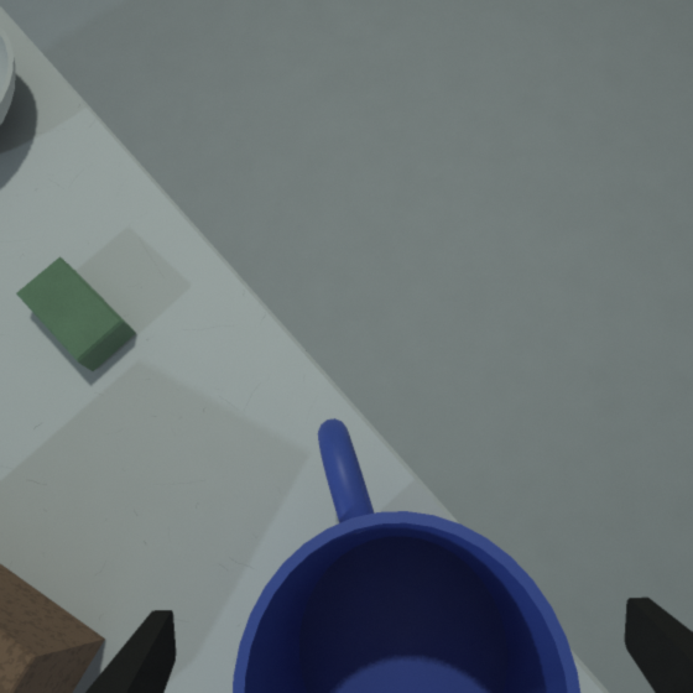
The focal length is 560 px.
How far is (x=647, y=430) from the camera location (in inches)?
36.65

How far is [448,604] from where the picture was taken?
8.30 inches

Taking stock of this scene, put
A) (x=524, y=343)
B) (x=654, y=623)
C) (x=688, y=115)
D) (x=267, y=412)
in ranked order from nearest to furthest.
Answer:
(x=654, y=623) → (x=267, y=412) → (x=524, y=343) → (x=688, y=115)

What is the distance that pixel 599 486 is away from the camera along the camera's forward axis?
90.6cm

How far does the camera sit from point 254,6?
4.520 feet

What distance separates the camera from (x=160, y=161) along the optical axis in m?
1.229

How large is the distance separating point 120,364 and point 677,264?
1.065m

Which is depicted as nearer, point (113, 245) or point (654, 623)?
point (654, 623)

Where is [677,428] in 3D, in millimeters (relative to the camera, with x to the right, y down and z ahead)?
(549, 137, 927)

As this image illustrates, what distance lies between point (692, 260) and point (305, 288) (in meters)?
0.723

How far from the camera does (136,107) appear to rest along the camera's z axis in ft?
4.242

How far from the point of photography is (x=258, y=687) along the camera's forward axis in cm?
14.9

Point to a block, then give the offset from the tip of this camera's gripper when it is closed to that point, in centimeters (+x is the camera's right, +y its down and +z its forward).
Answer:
[76,314], offset (-13.5, -6.6, 15.5)

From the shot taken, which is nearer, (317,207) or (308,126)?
(317,207)

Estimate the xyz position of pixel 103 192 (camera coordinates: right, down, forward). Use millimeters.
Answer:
(-131, -83, 301)

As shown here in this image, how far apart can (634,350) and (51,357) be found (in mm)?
963

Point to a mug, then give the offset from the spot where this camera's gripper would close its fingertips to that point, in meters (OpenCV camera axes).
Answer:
(399,606), offset (0.010, 0.048, 0.110)

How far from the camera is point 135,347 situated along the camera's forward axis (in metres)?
0.266

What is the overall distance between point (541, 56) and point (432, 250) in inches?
21.64
